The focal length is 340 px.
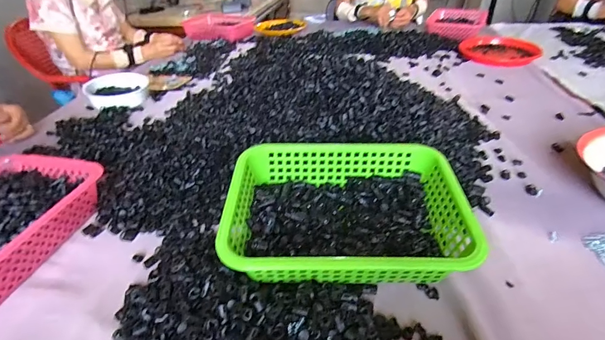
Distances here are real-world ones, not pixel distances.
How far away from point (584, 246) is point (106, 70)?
150.9cm

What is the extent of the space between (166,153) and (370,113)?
1.281ft

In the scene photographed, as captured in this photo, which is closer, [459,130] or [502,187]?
[502,187]

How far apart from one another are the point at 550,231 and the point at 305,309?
39.4 centimetres

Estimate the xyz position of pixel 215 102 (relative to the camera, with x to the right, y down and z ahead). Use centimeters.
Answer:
(-19.3, -15.1, 74.6)

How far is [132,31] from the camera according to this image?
5.193ft

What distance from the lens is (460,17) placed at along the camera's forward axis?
1.61 meters

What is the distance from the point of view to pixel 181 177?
23.28 inches

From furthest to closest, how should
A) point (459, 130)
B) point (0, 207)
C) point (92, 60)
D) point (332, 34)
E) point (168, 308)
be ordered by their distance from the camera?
point (332, 34)
point (92, 60)
point (459, 130)
point (0, 207)
point (168, 308)

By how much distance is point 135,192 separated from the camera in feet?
1.85

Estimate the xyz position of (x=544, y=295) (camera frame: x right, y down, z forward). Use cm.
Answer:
(29.7, 15.5, 41.2)

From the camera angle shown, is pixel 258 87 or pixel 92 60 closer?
pixel 258 87

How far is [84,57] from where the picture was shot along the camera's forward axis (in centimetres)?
127.9

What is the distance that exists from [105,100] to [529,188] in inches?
41.41

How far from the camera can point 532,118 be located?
802mm

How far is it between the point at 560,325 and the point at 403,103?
1.313 ft

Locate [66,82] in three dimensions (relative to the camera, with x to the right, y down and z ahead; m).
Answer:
(-0.975, -0.360, 1.385)

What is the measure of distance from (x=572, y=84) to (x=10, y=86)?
7.974 feet

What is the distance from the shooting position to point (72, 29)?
122.0 cm

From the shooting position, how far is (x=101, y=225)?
1.770ft

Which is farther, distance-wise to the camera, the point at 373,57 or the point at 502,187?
the point at 373,57

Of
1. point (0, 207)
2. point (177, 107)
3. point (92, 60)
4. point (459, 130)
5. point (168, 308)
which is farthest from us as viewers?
point (92, 60)

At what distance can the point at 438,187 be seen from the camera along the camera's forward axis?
474 millimetres
